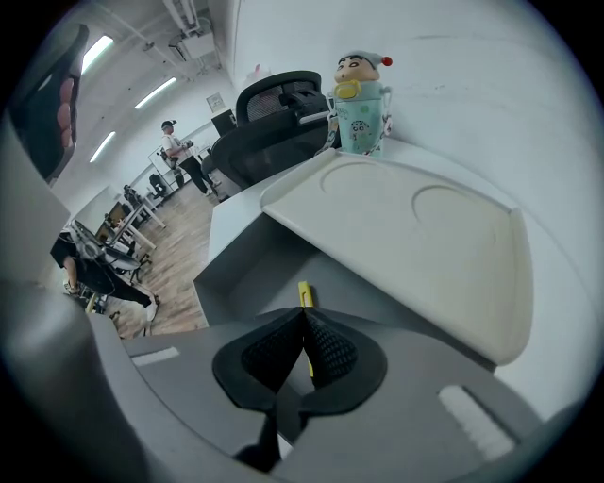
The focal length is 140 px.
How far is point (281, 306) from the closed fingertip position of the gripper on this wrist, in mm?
47

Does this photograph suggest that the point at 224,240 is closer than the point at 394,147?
Yes

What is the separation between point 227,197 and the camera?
137.6 cm

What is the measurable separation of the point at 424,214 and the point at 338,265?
3.89 inches

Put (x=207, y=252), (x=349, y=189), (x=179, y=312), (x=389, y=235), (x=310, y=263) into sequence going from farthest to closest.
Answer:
(x=207, y=252)
(x=179, y=312)
(x=310, y=263)
(x=349, y=189)
(x=389, y=235)

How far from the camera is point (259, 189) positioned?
35.5 centimetres

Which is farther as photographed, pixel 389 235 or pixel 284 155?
pixel 284 155

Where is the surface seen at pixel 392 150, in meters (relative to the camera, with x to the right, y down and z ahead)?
(0.245, -0.237, 0.319)

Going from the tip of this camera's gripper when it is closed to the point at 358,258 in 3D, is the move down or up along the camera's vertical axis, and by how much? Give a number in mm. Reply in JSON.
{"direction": "up", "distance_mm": 38}

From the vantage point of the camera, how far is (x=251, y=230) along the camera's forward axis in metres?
0.159

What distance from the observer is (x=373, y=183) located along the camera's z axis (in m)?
0.133

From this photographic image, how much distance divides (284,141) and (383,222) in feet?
1.223

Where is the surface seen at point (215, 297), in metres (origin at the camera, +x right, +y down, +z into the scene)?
(-0.103, 0.072, 0.145)

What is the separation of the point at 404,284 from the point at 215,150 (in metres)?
0.406

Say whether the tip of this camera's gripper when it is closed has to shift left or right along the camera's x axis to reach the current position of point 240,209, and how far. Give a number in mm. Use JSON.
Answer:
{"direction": "left", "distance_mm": 141}

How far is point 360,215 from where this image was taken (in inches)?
4.45

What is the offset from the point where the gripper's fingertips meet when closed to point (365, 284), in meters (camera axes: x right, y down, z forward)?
(0.071, -0.004, 0.027)

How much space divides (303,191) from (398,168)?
114 millimetres

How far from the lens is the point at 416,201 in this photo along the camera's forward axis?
0.105m

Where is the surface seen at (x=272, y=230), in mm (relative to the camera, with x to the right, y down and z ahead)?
(-39, -7, 176)

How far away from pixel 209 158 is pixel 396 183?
187.8cm

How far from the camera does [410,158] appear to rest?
279 millimetres

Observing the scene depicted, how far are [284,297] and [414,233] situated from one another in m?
0.139

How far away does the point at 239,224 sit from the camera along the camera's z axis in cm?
27.7

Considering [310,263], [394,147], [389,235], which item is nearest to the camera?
[389,235]

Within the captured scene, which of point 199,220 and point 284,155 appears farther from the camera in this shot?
point 199,220

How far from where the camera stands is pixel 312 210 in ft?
0.432
